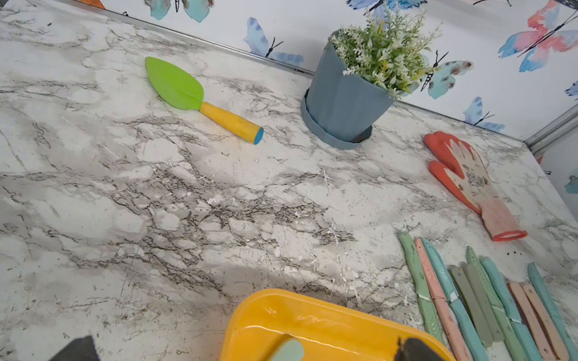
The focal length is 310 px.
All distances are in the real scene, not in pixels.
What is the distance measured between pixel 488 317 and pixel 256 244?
1.050 feet

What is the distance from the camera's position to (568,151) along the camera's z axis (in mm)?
822

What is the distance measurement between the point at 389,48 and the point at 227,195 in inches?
10.72

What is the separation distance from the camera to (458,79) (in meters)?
0.720

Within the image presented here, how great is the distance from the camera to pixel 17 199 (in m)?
0.278

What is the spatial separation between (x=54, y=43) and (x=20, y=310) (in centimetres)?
35.7

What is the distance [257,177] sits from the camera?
42.8 cm

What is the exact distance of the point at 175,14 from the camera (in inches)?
21.06

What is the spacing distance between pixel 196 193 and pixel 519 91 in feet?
2.482

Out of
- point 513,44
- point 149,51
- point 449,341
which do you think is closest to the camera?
point 449,341

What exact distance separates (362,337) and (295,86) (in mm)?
407

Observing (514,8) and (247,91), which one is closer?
(247,91)

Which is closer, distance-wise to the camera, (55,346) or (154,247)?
(55,346)

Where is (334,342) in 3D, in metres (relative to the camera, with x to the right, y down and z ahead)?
(0.044, 0.161, 0.339)

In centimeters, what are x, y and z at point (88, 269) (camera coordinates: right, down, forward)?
(-19.8, 8.3, 27.6)

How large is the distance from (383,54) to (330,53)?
0.075 m

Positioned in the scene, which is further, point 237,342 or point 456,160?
point 456,160

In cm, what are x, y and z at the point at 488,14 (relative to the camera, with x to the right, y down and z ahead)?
(35.3, -28.3, 62.1)

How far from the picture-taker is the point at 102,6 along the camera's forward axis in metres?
0.502

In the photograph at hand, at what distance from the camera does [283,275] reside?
0.366 meters

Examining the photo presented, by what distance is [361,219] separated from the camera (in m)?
0.466

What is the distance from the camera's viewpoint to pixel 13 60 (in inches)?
14.08

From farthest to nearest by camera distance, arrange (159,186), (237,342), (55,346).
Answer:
(159,186) > (237,342) > (55,346)
